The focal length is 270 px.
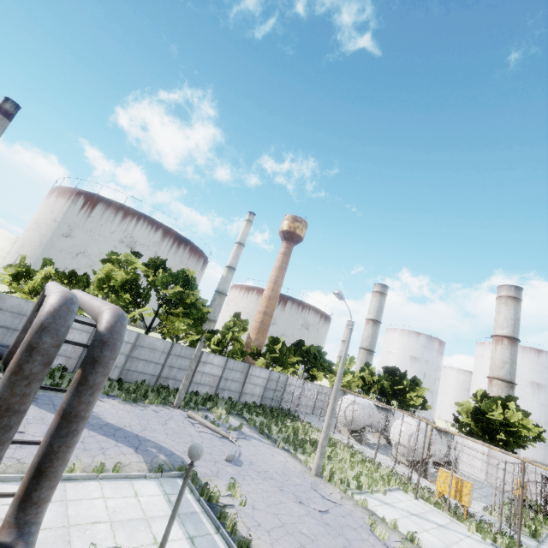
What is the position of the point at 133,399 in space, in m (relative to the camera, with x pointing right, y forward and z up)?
(-8.87, 17.25, -7.90)

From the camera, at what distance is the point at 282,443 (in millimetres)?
18547

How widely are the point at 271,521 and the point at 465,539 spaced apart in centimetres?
1137

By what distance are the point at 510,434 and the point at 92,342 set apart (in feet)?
146

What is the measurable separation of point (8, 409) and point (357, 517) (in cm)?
1414

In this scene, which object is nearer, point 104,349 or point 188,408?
point 104,349

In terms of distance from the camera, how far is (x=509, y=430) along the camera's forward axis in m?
32.5

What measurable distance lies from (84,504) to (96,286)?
21599mm

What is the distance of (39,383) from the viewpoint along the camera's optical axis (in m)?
5.00

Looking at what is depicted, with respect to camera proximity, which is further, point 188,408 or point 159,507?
point 188,408

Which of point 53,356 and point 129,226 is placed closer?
point 53,356

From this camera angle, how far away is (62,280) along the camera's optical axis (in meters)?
20.4

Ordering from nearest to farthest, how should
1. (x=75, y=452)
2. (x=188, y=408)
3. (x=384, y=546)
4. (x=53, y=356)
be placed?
(x=53, y=356) < (x=75, y=452) < (x=384, y=546) < (x=188, y=408)

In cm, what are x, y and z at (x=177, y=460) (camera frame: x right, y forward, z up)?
(-419, 1191, -809)

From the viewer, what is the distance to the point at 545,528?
2022 centimetres

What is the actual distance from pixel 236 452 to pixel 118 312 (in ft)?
40.9

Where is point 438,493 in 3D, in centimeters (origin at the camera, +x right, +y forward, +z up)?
(1078, 1792, -1437)

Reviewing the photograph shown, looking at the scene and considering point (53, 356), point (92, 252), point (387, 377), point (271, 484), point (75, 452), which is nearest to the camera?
point (53, 356)

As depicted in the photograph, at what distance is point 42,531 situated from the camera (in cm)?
647

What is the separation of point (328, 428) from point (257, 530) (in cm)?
785

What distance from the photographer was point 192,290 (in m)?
23.9

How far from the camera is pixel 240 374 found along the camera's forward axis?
90.0 ft

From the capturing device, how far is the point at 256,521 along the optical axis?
9.58m
